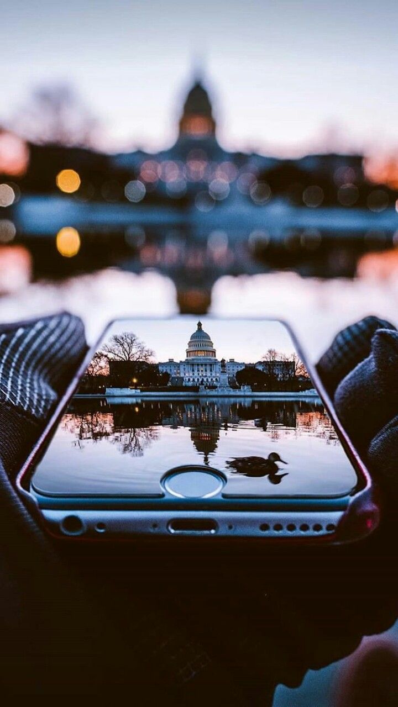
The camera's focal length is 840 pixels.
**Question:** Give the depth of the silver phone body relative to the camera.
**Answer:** 15.9 centimeters

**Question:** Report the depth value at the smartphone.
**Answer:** 17.7 centimeters

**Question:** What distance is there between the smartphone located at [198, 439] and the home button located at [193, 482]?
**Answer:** 1.5 centimeters

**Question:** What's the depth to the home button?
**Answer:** 16.4 centimeters

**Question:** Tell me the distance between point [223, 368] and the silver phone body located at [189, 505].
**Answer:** 4.8 centimeters

